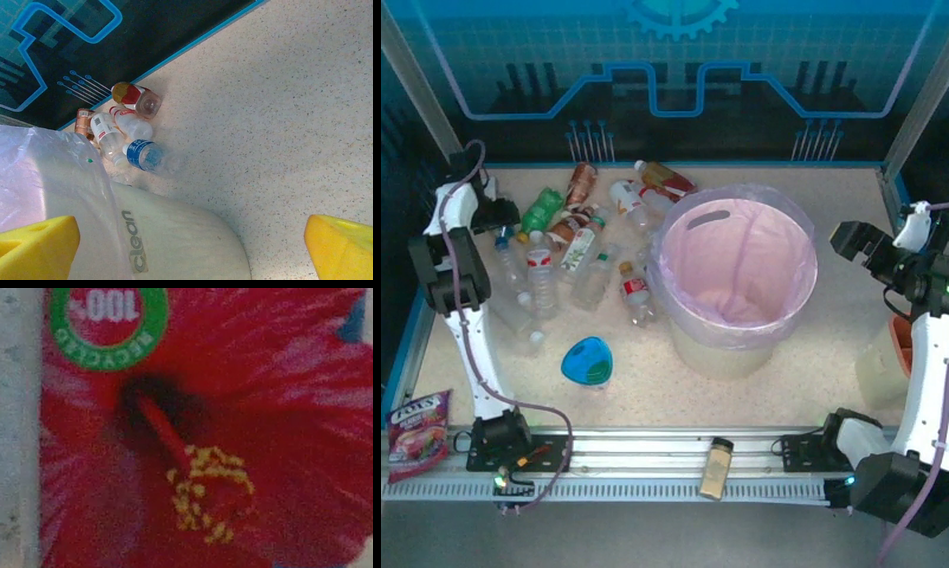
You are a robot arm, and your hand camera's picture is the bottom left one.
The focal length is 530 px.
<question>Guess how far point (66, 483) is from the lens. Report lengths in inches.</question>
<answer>2.5 inches</answer>
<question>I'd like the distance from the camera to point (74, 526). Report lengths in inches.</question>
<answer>2.4 inches</answer>
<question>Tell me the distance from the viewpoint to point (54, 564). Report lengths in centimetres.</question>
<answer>6.3 centimetres</answer>
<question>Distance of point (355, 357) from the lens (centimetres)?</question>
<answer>6.0 centimetres</answer>
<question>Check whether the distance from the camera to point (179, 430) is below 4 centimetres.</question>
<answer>No</answer>
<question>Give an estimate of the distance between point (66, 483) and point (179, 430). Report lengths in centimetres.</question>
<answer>1.5 centimetres</answer>
